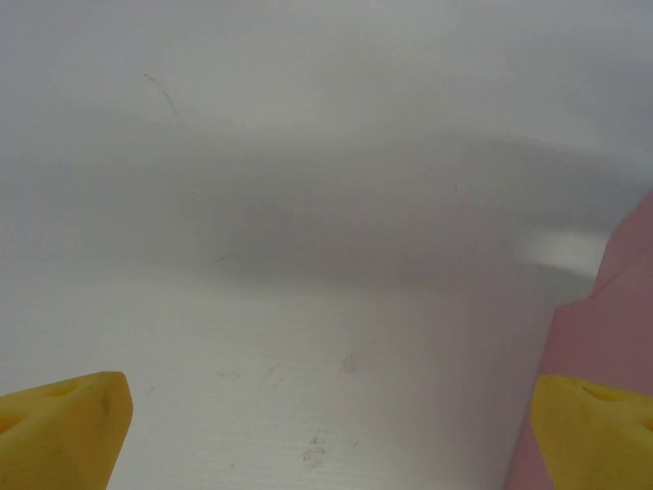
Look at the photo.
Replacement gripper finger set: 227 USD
How far apart are the fingertips and the point near (612, 315)?
Answer: 21.2 centimetres
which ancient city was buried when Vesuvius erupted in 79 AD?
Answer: Pompeii
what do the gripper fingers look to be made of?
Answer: They look like yellow plastic.
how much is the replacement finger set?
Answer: It costs 227 USD.
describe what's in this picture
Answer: A scuffed whitish surface with soft shadows across it, a pink object at the right edge, and a yellow gripper finger in each lower corner.
